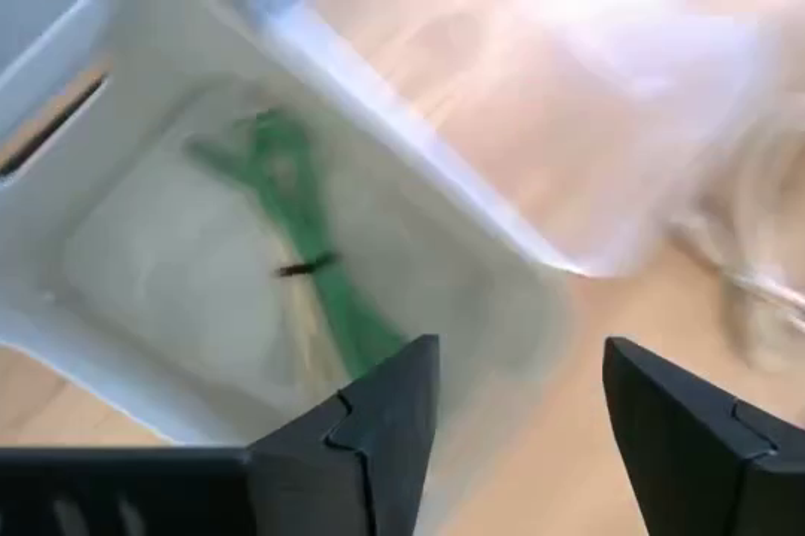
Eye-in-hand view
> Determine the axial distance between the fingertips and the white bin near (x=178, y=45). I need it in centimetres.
15
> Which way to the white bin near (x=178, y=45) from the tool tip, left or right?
left
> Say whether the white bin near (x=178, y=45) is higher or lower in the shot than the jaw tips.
higher
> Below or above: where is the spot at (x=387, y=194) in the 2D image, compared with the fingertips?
above
